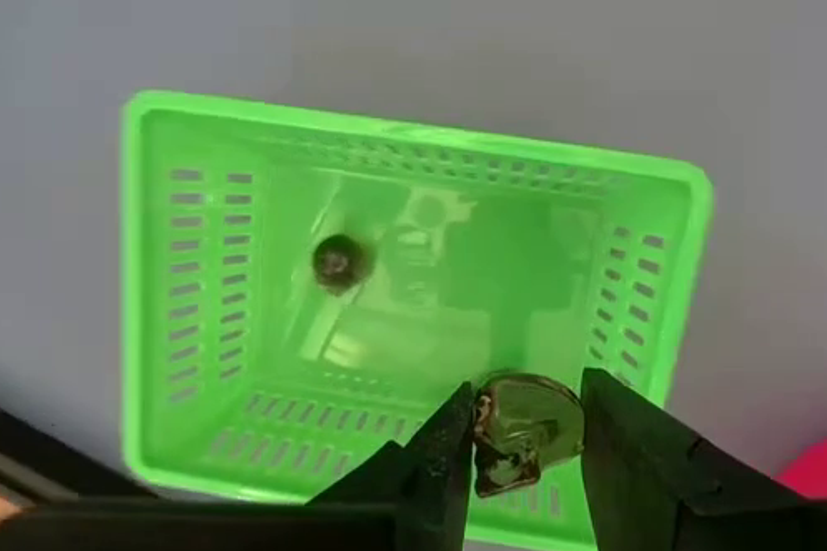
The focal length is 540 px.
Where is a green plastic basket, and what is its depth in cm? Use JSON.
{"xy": [534, 238], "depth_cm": 19.3}
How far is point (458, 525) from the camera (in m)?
0.09
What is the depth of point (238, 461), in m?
0.17
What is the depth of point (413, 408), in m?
0.21
